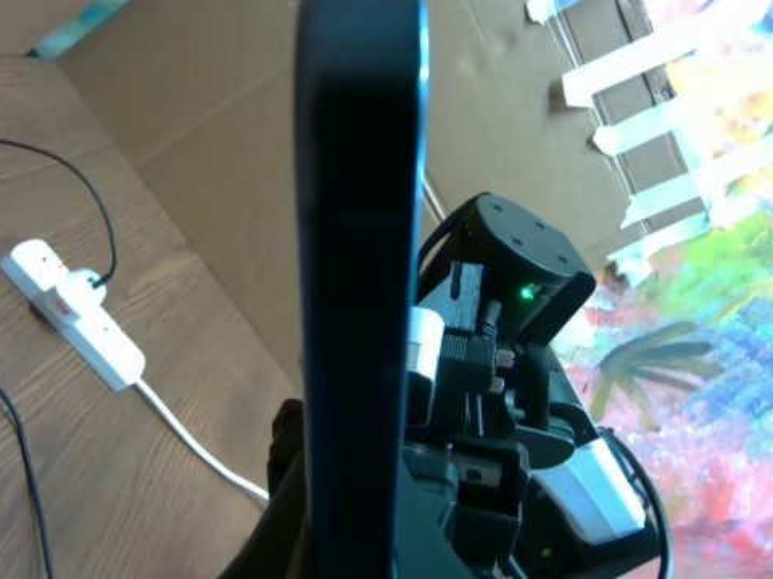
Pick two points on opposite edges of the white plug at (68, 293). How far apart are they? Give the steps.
True size ≈ 20.4 cm
Endpoints: (22, 243), (141, 372)
Size in the image = √((141 − 22)² + (372 − 243)²) = 176 px
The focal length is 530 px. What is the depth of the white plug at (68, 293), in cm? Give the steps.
Depth = focal length × true size / size in the image = 530 × 20.4 / 176 = 61.4 cm
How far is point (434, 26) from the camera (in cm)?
84.6
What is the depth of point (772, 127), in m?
0.887
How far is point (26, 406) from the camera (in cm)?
52.9
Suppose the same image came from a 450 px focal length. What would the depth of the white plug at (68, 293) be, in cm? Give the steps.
Depth = focal length × true size / size in the image = 450 × 20.4 / 176 = 52.2 cm
